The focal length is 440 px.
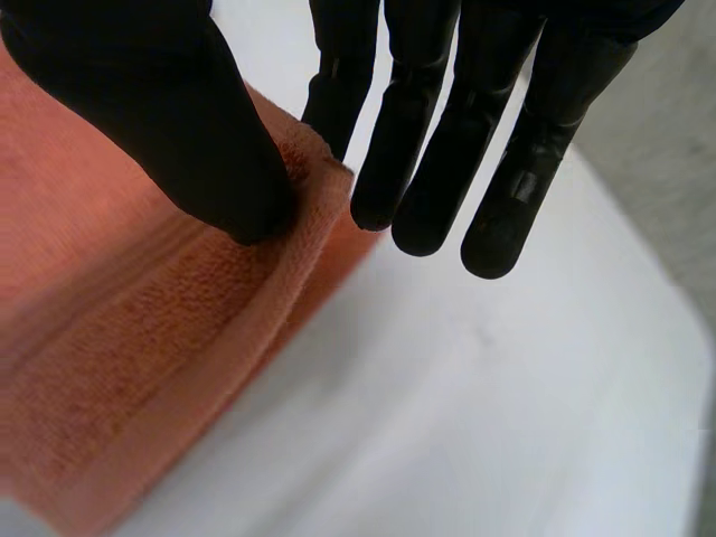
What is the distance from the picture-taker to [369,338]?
275mm

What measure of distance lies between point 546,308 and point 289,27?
0.325 metres

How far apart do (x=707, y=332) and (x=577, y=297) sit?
29.3cm

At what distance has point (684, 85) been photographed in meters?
0.497

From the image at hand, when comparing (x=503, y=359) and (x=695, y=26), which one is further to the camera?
(x=695, y=26)

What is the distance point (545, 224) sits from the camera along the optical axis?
453 mm

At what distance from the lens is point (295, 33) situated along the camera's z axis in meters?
0.366

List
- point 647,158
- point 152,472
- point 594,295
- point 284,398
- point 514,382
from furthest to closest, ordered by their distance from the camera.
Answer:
point 647,158 > point 594,295 > point 514,382 > point 284,398 > point 152,472

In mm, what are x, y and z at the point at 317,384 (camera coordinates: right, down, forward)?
(-20, 66, 244)

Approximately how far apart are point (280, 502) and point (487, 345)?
0.614 ft

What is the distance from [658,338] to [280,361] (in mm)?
450

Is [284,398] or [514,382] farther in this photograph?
[514,382]

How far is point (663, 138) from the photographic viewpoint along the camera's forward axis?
0.528 metres

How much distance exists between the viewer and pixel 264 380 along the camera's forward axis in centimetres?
22.9

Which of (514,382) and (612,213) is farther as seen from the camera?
(612,213)

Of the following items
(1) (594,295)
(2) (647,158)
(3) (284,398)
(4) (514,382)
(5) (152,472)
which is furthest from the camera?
(2) (647,158)

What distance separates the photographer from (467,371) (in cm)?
30.5

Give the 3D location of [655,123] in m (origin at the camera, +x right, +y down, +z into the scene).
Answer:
(0.364, -0.171, 0.528)

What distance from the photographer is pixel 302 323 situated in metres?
0.254

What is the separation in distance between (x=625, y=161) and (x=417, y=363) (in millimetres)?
461

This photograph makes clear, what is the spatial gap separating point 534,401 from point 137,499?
0.884ft

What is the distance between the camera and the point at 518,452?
0.299 meters

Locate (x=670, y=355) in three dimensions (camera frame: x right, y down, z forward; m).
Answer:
(0.350, 0.100, 0.482)
